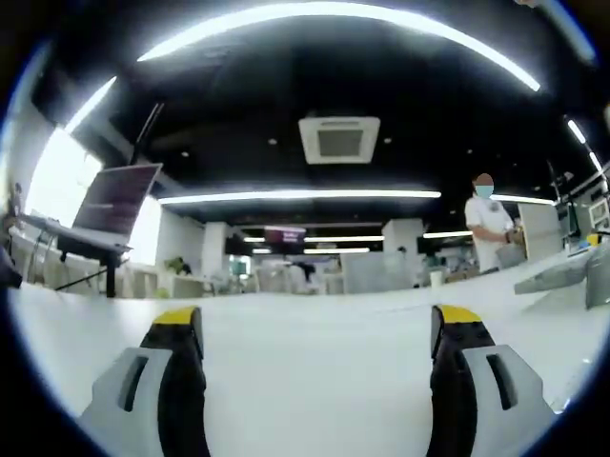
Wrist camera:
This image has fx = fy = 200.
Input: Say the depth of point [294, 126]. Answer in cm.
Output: 239.9
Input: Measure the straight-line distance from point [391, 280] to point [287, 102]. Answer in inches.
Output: 83.3
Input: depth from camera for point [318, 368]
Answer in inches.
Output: 6.1
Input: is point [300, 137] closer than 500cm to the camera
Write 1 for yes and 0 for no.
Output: 1
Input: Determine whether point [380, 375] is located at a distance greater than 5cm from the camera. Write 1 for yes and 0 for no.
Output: 1
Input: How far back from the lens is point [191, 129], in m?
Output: 2.300
